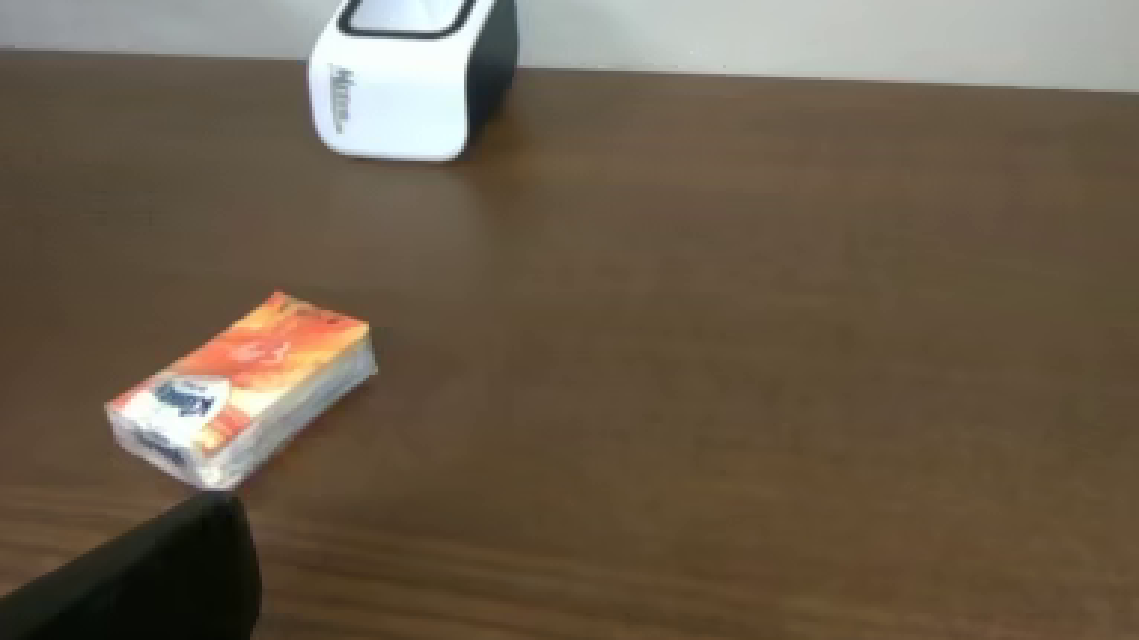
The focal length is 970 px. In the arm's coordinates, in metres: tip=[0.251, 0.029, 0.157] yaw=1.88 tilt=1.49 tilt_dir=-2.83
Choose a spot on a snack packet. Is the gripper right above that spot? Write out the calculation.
Snack packet: at (212, 415)
Where the gripper would land: below the image
Gap right in the image ≈ -0.171 m
Gap up in the image ≈ 0.175 m
Image right, in the arm's axes = (cos(yaw), sin(yaw)) = (cos(1.88), sin(1.88)) = (-0.304, 0.953)
Image up, in the arm's axes = (-sin(yaw), cos(yaw)) = (-0.953, -0.304)
Move = gap right × image right + gap up × image up = -0.171 × (-0.304, 0.953) + 0.175 × (-0.953, -0.304) = (-0.115, -0.216) m
Goal = tip + move = (0.251, 0.029) + (-0.115, -0.216) = (0.136, -0.187) m
Length of the move = √((-0.115)² + (-0.216)²) = 0.245 m
Lined up (within 0.02 m)? 0.245 ≥ 0.02, so no
